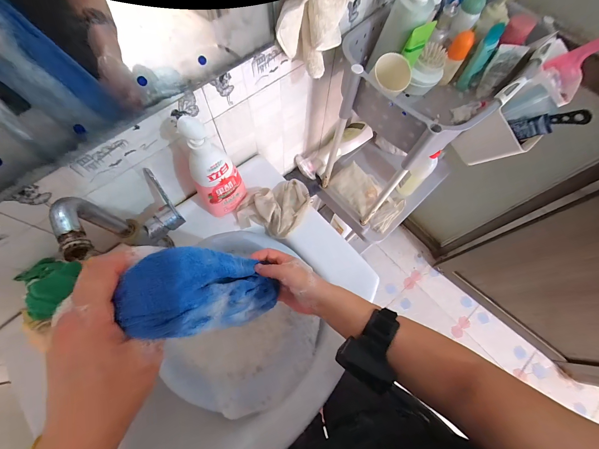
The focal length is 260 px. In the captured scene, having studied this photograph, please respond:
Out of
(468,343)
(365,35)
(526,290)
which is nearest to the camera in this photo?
(365,35)

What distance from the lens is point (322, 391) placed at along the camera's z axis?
0.415m

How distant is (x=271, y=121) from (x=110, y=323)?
0.480 m

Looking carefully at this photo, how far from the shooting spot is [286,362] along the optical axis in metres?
0.450

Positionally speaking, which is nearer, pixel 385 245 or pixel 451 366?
pixel 451 366

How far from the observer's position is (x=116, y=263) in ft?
0.576

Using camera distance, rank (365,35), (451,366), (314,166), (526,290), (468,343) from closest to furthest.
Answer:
(451,366) → (365,35) → (314,166) → (526,290) → (468,343)

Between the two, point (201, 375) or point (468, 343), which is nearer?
point (201, 375)

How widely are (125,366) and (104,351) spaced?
1.9cm

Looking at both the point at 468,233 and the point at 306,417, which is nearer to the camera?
the point at 306,417

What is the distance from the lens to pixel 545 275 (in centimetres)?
91.8

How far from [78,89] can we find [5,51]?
90mm

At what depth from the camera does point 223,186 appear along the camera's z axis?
447mm

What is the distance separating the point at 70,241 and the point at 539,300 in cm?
144.2

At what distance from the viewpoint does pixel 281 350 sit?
0.461 metres

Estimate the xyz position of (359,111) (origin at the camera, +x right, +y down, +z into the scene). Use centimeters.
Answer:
(12.3, -23.3, 53.3)

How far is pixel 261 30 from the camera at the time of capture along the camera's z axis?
378 mm

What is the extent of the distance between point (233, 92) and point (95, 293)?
0.376 metres

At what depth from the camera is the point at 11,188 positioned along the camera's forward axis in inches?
12.02

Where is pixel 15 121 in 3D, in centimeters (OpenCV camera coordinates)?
(-35.4, -12.9, 32.2)

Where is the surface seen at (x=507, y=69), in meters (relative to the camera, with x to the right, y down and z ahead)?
(0.434, -0.324, 0.539)

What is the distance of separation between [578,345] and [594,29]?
1.149m

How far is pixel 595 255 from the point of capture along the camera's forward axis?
694 mm
